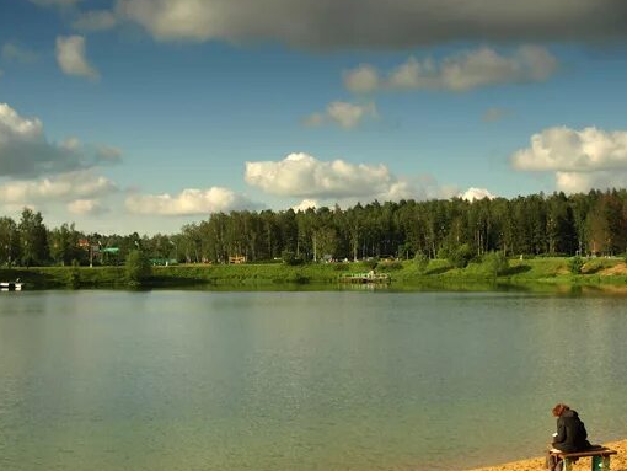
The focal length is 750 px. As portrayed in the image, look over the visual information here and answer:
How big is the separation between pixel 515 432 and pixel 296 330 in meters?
39.2

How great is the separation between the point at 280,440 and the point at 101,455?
5.73 m

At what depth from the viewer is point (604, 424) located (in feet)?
85.3

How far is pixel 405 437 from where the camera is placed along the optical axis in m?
25.2

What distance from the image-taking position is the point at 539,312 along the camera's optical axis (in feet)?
248

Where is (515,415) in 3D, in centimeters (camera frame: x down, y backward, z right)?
(675, -2813, 760)

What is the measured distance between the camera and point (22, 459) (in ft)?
76.8

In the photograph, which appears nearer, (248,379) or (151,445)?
(151,445)

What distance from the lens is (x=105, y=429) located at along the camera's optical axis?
27.3 meters

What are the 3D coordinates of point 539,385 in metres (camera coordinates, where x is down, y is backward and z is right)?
(6.83, -34.01, 10.27)

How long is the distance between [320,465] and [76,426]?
10.7 meters

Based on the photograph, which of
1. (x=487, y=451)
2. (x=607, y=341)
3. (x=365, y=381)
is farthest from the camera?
(x=607, y=341)

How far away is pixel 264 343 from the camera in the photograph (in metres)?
53.8

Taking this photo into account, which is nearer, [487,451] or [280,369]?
[487,451]

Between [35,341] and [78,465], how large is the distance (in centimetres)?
3700

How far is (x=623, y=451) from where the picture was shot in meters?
20.6

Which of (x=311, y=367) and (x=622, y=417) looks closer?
(x=622, y=417)

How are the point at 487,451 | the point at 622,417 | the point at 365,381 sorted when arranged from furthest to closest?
the point at 365,381
the point at 622,417
the point at 487,451

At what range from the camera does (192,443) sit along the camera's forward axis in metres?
25.1

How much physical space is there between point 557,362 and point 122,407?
23.5m

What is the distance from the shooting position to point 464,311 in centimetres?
7979

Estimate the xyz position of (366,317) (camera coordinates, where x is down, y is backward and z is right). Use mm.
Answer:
(8359, -75901, 5438)

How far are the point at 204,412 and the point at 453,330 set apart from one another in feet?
112
